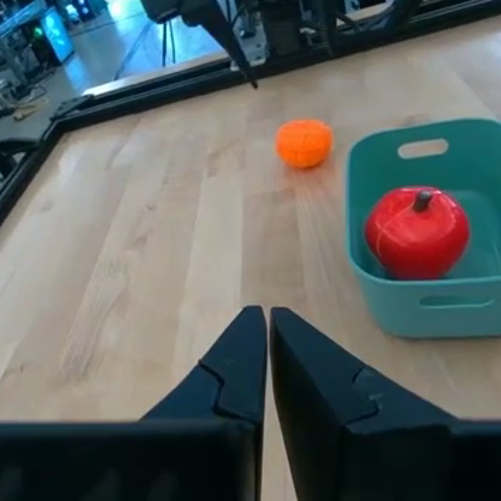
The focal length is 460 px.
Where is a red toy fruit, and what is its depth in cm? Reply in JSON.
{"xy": [417, 223], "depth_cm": 25.6}
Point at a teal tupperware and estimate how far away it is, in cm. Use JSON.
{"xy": [480, 302], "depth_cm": 23.0}
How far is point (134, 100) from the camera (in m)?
0.65
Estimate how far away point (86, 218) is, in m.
0.48
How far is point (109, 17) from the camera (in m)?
4.86
